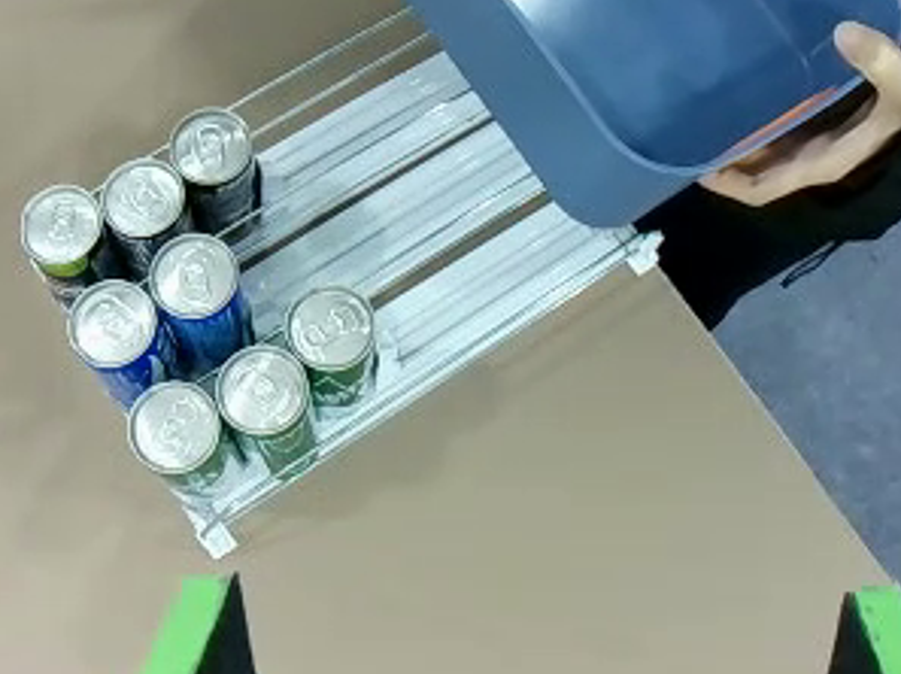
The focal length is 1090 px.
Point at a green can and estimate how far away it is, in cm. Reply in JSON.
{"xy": [262, 384], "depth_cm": 59.4}
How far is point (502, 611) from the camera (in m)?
0.711
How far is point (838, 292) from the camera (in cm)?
184.6
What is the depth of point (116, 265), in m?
0.671
